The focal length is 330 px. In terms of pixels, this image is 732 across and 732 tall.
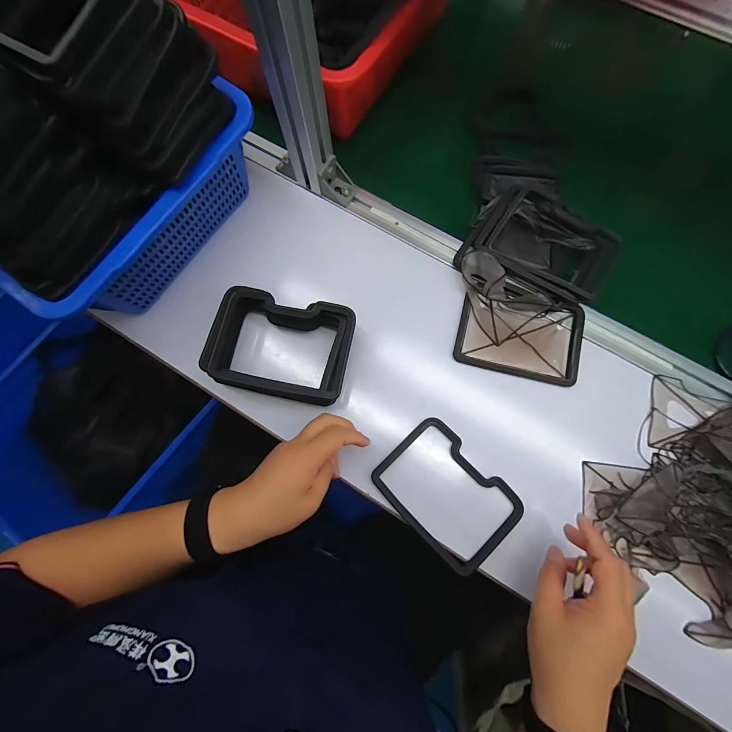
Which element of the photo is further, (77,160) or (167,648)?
(77,160)

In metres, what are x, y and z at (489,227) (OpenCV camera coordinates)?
(0.157, -0.176, 0.415)

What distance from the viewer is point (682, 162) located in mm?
917

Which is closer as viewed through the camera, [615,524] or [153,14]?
[153,14]

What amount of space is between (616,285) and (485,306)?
1002 mm

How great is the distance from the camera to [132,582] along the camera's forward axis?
27.3 cm

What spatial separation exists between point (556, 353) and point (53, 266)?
0.53m

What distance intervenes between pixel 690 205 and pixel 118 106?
1331 millimetres

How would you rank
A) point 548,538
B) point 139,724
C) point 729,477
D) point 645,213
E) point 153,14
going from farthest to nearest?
point 645,213 → point 548,538 → point 729,477 → point 153,14 → point 139,724

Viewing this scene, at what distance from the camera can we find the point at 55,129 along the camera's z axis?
0.846 feet

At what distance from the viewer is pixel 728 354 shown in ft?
1.33

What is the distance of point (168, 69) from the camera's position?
0.923 ft

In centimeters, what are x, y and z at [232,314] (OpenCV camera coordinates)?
(-15.3, -5.9, 37.5)

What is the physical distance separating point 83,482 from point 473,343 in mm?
982

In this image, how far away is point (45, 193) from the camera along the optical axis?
0.27 metres

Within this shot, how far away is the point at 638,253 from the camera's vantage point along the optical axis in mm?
1048

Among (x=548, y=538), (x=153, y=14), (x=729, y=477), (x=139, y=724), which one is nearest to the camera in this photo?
(x=139, y=724)

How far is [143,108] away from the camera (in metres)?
0.28

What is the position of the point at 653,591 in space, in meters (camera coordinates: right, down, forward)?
(0.374, 0.293, 0.424)

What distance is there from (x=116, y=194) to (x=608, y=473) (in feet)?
1.92

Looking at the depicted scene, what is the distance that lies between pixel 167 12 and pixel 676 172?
1.27 meters

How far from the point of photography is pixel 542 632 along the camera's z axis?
277mm

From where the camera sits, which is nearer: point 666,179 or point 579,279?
point 579,279
